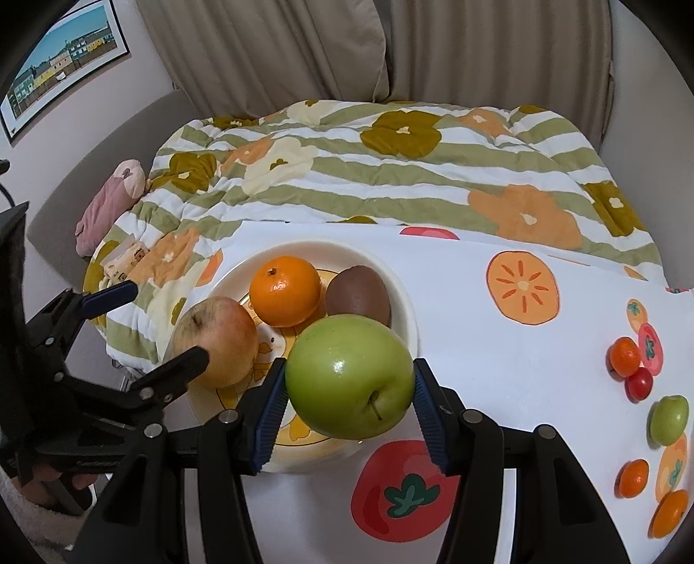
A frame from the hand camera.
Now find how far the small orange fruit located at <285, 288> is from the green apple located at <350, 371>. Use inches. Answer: about 4.8 inches
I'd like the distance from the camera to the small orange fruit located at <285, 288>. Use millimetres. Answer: about 197 millimetres
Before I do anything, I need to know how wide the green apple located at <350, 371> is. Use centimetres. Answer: about 5.0 centimetres
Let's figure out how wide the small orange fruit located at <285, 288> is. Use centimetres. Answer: about 5.8 centimetres
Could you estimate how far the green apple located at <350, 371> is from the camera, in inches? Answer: about 3.5 inches
